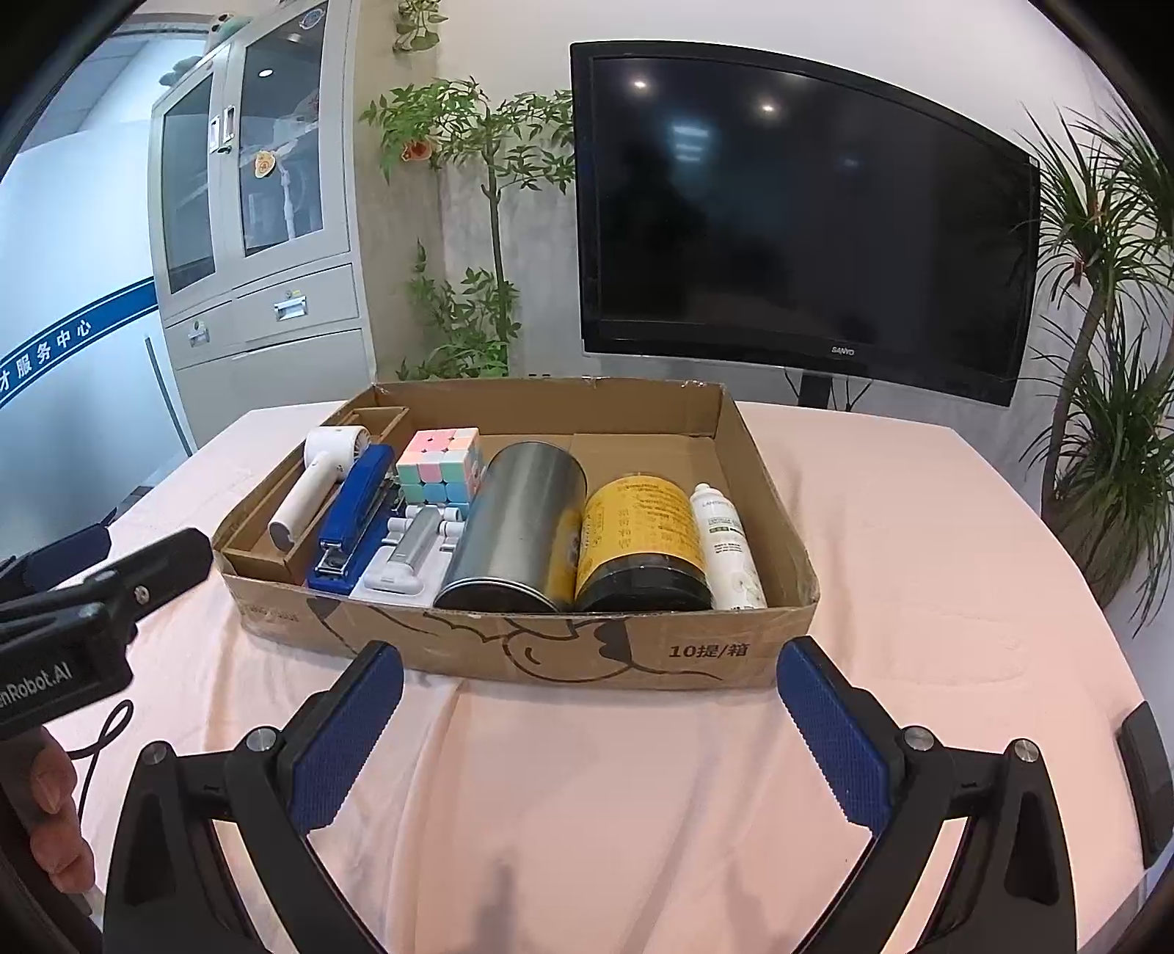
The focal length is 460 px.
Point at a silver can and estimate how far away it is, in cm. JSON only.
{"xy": [515, 561], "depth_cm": 28.4}
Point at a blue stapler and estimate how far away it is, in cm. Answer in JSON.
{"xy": [352, 531], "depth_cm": 33.3}
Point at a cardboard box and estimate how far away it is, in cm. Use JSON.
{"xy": [679, 432], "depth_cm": 58.2}
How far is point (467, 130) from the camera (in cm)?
83.0
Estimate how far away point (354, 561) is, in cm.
32.3
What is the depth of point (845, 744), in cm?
7.0
